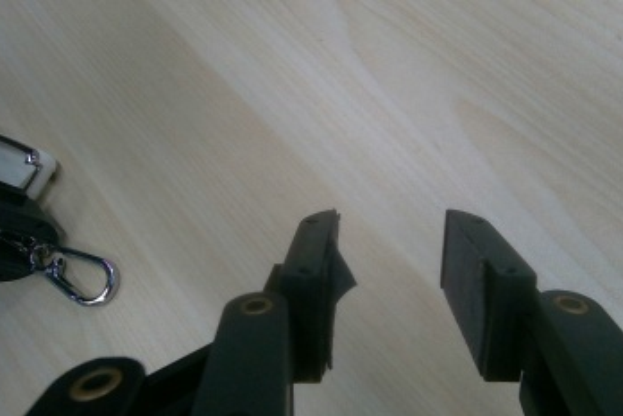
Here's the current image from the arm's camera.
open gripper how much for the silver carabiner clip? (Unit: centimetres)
2.0cm
